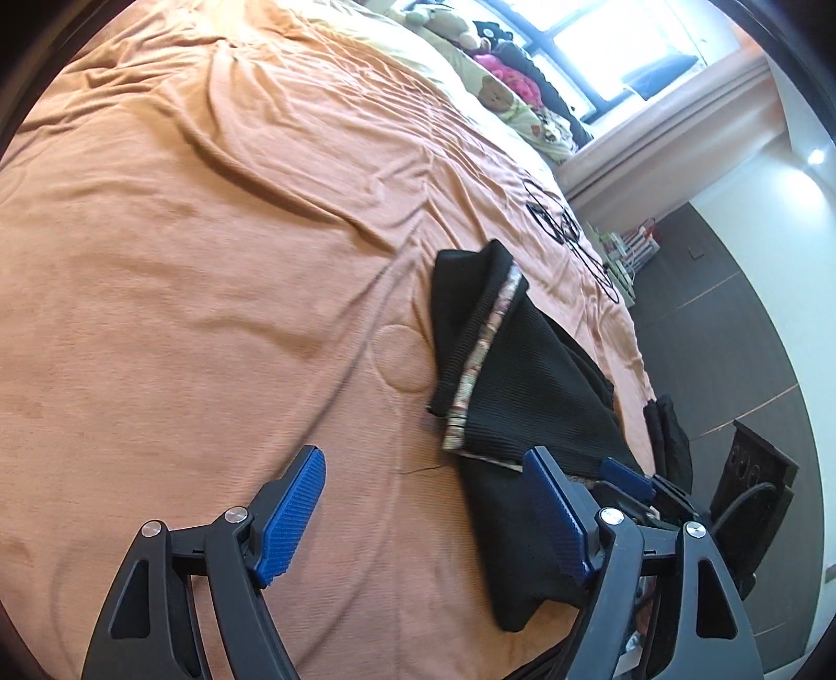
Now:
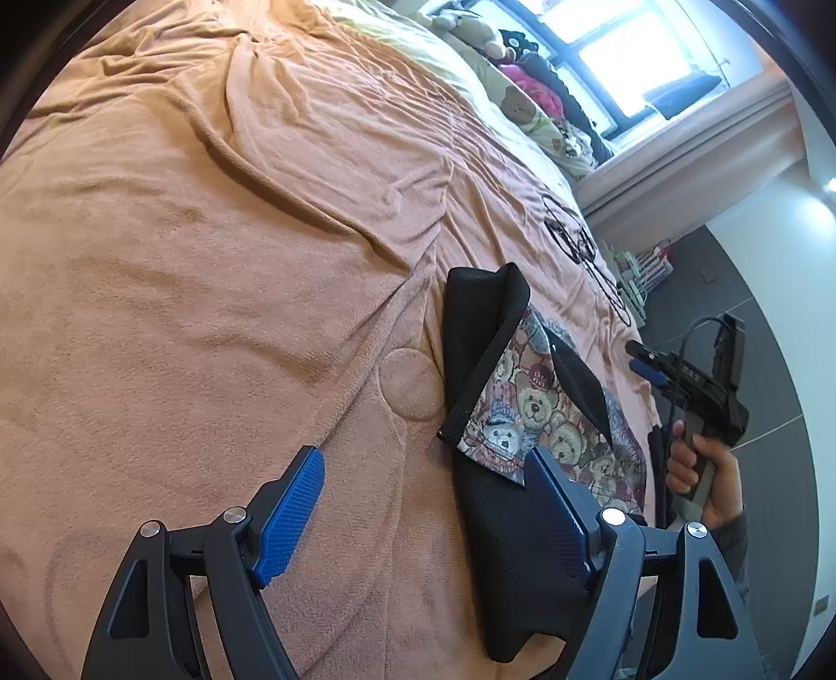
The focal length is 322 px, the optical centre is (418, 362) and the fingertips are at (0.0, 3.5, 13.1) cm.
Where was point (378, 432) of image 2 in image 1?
[374, 403]
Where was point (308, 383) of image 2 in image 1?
[304, 358]
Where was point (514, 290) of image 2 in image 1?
[496, 265]
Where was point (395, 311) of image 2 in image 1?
[383, 290]
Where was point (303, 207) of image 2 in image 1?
[291, 198]
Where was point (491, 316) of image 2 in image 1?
[477, 294]
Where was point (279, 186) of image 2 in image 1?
[266, 180]
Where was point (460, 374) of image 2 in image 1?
[449, 349]
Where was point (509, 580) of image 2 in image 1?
[513, 545]
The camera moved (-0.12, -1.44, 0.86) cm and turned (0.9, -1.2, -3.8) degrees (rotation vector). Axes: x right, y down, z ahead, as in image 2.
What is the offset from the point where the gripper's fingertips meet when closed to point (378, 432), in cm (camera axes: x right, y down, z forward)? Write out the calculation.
In image 1: (374, 403)
Lens distortion: small
Without the rotation = (374, 403) rotated by (-0.9, 1.2, 3.8) degrees = (378, 405)
Shift in y = 405 - 432 = -27 px
Pixels from centre = 405 - 362 = 43 px
Depth = (focal length × move down - pixels from centre × move ahead) / shift = (322 × (-1.44) - 43 × 0.86) / (-27) = (-463.68 - 36.98) / (-27) = -500.66 / (-27) = 18.5 cm
Right of the camera = (x - centre x) × depth / focal length = (378 - 418) × 18.5 / 322 = -2.3 cm
Down from the camera = (y - centre y) × depth / focal length = (432 - 362) × 18.5 / 322 = 4.0 cm
Offset = (right, down, depth) - fingertips = (-2.3, 4.0, 18.5) - (0.0, 3.5, 13.1) = (-2.3, 0.5, 5.4) cm
Between the fingers? no
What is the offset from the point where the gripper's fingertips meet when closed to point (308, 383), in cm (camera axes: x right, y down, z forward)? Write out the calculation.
In image 1: (304, 358)
Lens distortion: small
Without the rotation = (304, 358) rotated by (-0.9, 1.2, 3.8) degrees = (312, 356)
Shift in y = 356 - 383 = -27 px
Pixels from centre = 356 - 362 = -6 px
Depth = (focal length × move down - pixels from centre × move ahead) / shift = (322 × (-1.44) - (-6) × 0.86) / (-27) = (-463.68 - (-5.16)) / (-27) = -458.52 / (-27) = 17.0 cm
Right of the camera ≈ -6.1 cm
Down from the camera ≈ 1.2 cm
Offset = (right, down, depth) - fingertips = (-6.1, 1.2, 17.0) - (0.0, 3.5, 13.1) = (-6.1, -2.3, 3.9) cm
Between the fingers? no
